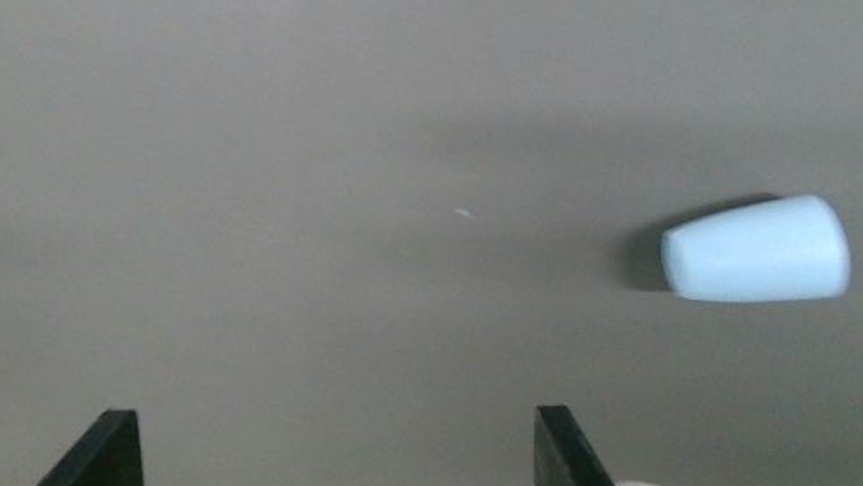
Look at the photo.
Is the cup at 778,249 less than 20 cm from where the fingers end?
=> No
